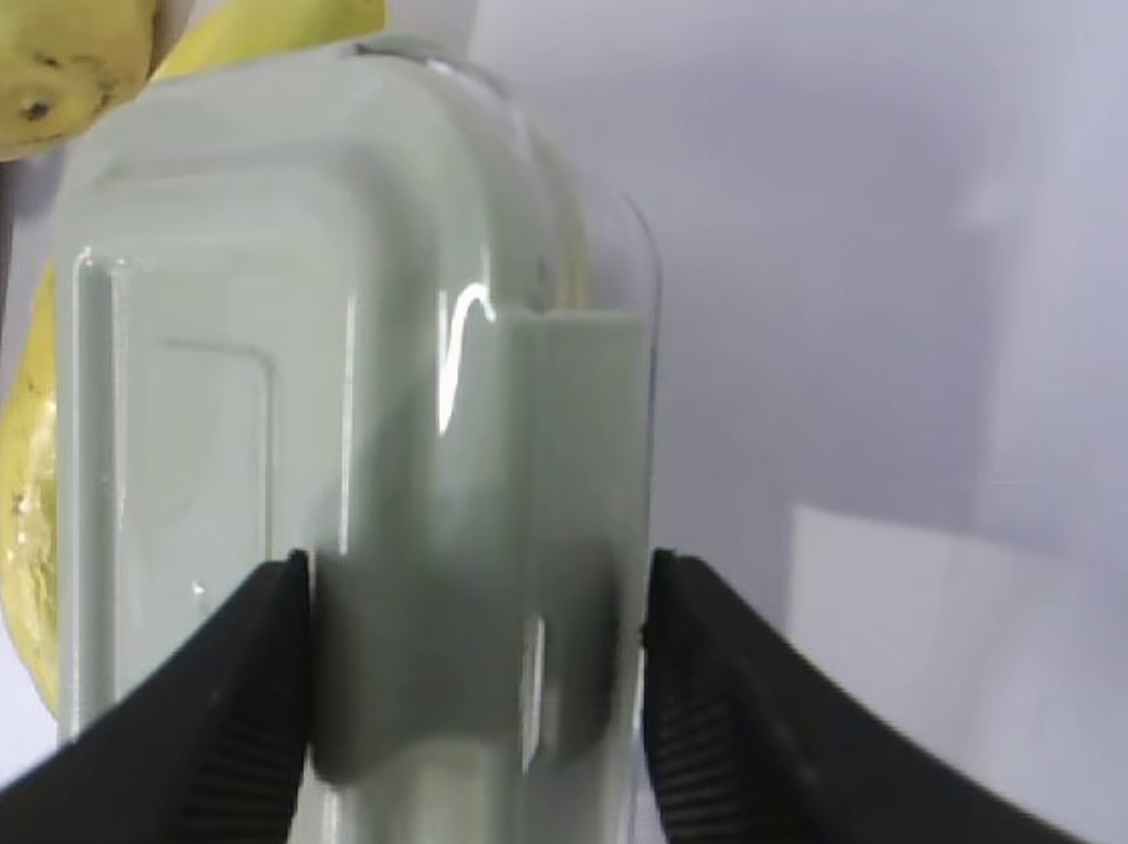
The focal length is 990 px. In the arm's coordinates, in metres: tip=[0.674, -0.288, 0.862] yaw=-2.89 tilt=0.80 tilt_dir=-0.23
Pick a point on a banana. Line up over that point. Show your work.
Banana: at (314, 5)
Spot straight below the gripper: (475, 621)
Offset right in the image ≈ -0.060 m
Offset up in the image ≈ 0.092 m
Image right, in the arm's axes = (cos(yaw), sin(yaw)) = (cos(-2.89), sin(-2.89)) = (-0.969, -0.249)
Image up, in the arm's axes = (-sin(yaw), cos(yaw)) = (0.249, -0.969)
Move = offset right × image right + offset up × image up = -0.060 × (-0.969, -0.249) + 0.092 × (0.249, -0.969) = (0.081, -0.074) m
Goal = tip + move = (0.674, -0.288) + (0.081, -0.074) = (0.755, -0.362) m
Length of the move = √(0.081² + (-0.074)²) = 0.110 m
Lined up already (within 0.02 m)? 0.110 ≥ 0.02, so no
